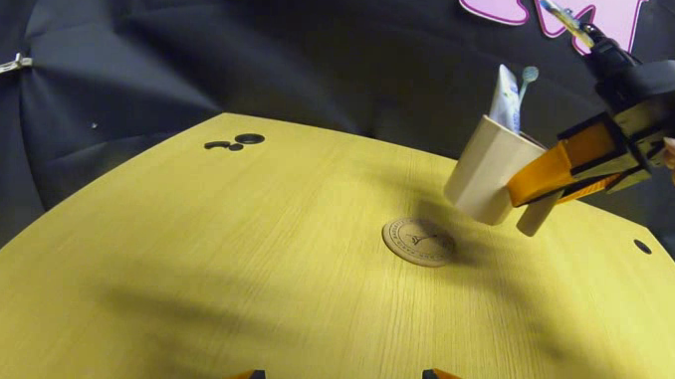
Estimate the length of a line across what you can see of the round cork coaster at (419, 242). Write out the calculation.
Physical size ~ 9.2 cm
Edges: (385, 224), (454, 259)
Size in pixels = sqrt((454 - 385)**2 + (259 - 224)**2) = 77 px
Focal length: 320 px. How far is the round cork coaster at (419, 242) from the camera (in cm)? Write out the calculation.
Distance = focal length * physical size / size in pixels = 320 * 9.2 / 77 = 38.2 cm
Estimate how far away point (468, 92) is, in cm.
48.7
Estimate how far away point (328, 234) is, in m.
0.345
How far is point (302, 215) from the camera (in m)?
0.366
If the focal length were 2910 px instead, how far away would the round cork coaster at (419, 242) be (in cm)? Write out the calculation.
Distance = focal length * physical size / size in pixels = 2910 * 9.2 / 77 = 347.7 cm
